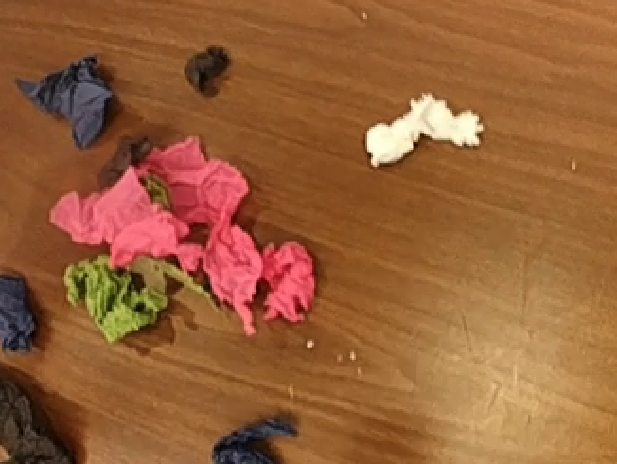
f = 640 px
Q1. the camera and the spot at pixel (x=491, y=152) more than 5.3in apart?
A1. Yes.

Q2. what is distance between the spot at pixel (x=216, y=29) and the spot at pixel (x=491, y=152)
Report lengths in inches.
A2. Approximately 7.3in.

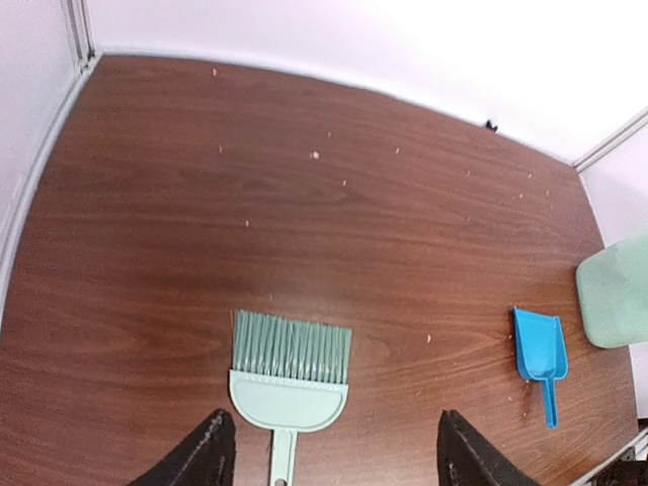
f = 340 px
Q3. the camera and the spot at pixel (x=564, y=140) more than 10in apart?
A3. Yes.

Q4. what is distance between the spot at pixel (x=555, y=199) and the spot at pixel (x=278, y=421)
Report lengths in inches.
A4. Approximately 27.6in.

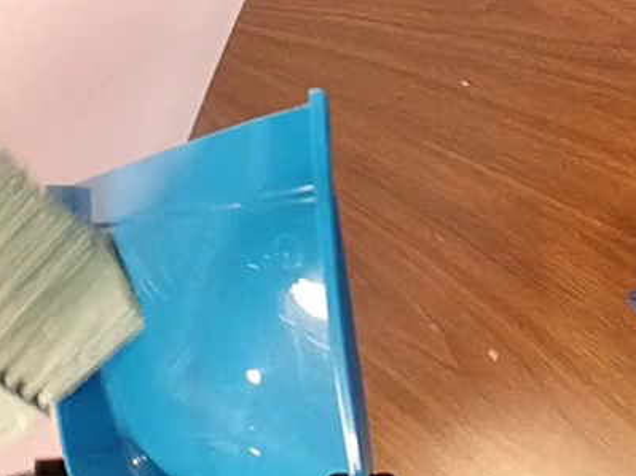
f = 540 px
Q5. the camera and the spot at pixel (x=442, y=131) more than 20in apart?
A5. No.

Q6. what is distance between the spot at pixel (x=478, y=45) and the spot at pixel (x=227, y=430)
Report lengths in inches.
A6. Approximately 9.9in.

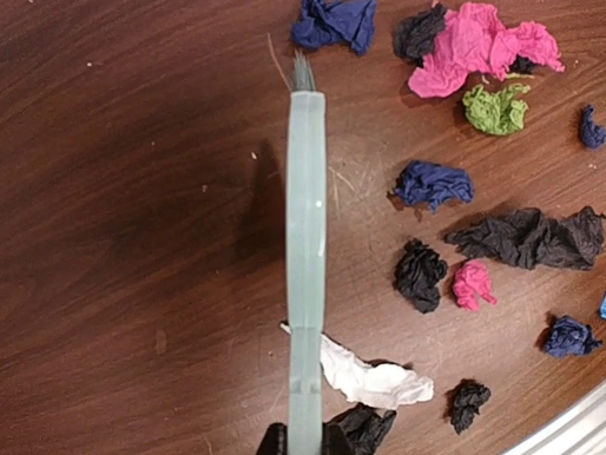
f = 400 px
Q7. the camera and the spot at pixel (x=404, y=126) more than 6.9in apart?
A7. Yes.

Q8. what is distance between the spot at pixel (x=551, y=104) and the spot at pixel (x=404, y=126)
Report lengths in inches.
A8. Approximately 5.5in.

